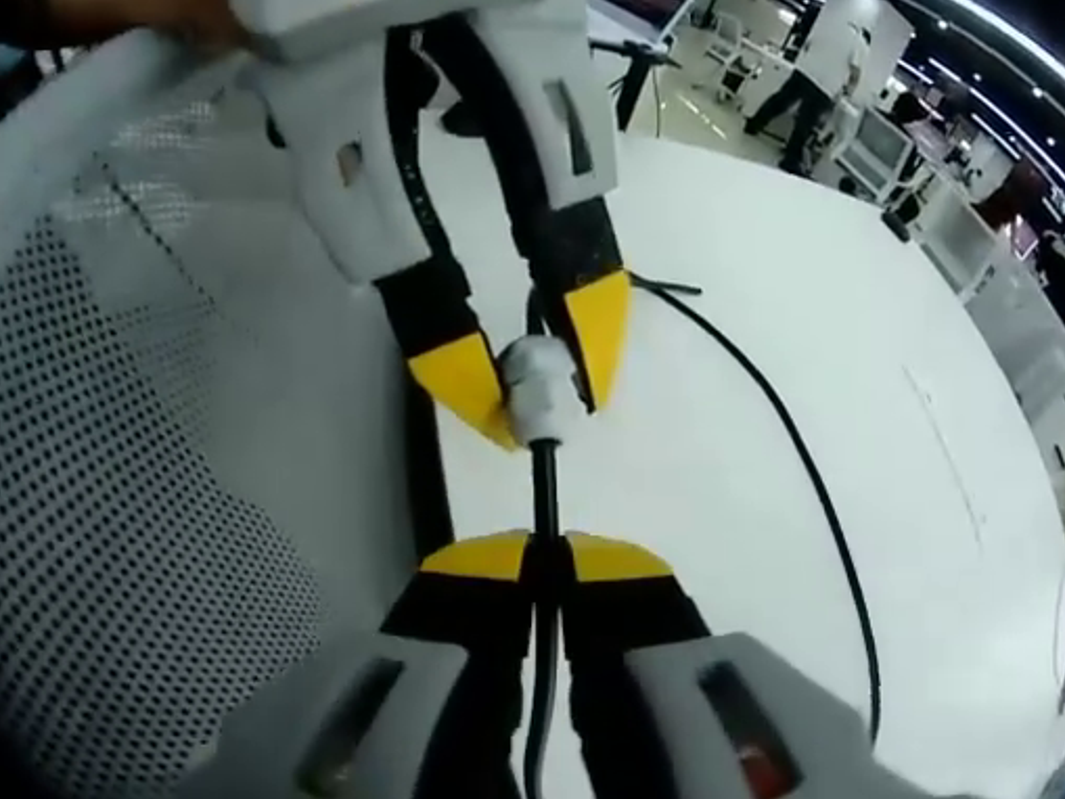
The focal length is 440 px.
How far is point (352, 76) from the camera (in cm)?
7.5
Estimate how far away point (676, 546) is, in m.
0.241
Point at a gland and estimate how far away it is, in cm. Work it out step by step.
Position in the image: (534, 371)
Edges: (535, 336), (550, 440)
Apparent span = √((550 − 535)² + (440 − 336)²) = 105 px
True span ≈ 2.8 cm
Depth = focal length × true span ÷ apparent span = 440 × 2.8 ÷ 105 = 11.7 cm
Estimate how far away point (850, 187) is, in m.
2.569
